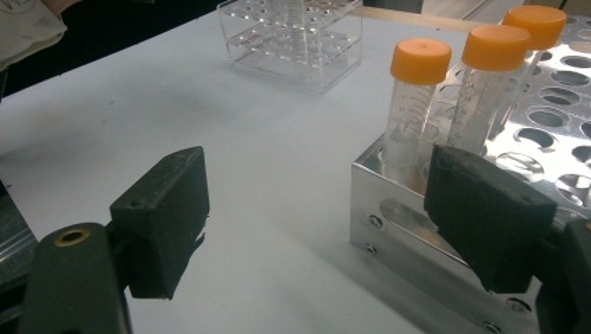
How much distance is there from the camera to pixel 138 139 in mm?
310

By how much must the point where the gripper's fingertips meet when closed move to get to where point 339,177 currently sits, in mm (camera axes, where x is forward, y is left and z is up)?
(131, -27, -2)

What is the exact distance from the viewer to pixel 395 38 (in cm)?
41.3

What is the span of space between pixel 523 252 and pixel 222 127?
0.914ft

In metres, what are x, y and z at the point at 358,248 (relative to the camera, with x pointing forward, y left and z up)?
(0.197, -0.041, -0.053)

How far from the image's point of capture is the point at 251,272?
195 mm

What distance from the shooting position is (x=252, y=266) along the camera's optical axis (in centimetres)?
19.7

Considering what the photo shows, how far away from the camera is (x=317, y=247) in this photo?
202mm

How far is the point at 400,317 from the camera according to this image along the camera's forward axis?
0.166m

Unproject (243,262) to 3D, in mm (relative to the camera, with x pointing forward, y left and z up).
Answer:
(200, 34, -63)

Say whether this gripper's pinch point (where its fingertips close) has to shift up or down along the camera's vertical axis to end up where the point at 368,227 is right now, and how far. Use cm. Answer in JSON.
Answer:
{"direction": "down", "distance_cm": 2.8}

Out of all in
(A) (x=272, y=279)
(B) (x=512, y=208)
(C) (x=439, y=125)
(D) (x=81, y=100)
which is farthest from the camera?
(D) (x=81, y=100)

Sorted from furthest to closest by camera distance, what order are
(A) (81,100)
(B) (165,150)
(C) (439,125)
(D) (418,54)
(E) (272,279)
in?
1. (A) (81,100)
2. (B) (165,150)
3. (E) (272,279)
4. (C) (439,125)
5. (D) (418,54)

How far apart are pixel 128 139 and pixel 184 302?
19.9 centimetres

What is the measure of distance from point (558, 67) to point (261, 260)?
22.5 centimetres

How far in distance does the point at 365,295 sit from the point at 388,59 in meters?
0.297

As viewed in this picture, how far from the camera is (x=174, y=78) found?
399mm

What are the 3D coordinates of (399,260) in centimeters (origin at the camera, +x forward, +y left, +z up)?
(17.3, -6.0, -5.4)

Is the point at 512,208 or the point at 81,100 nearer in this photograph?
the point at 512,208

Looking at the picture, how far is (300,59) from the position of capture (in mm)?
332

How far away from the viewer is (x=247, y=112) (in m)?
0.325

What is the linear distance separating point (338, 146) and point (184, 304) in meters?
0.170

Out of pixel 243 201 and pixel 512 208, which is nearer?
pixel 512 208

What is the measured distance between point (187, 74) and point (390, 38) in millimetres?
281

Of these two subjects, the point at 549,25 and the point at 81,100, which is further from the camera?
the point at 81,100

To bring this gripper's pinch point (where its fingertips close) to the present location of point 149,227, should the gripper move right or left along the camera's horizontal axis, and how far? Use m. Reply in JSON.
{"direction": "left", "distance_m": 0.041}

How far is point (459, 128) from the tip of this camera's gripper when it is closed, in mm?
75
